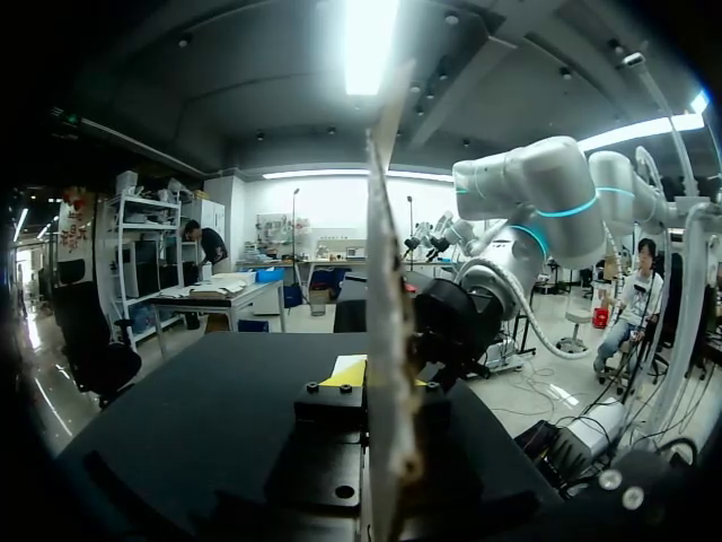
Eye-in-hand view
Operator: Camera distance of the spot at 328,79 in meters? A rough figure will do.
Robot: 2.2 meters.
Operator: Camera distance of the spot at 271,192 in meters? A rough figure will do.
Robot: 4.3 meters.
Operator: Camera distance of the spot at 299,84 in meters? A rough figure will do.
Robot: 2.3 meters.
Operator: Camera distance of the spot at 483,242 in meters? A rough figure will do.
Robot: 1.3 meters.
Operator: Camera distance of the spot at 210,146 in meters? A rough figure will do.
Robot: 3.0 meters.
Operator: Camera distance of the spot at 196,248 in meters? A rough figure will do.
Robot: 2.8 meters.
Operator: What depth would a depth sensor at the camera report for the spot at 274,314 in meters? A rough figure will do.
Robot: 3.4 meters.
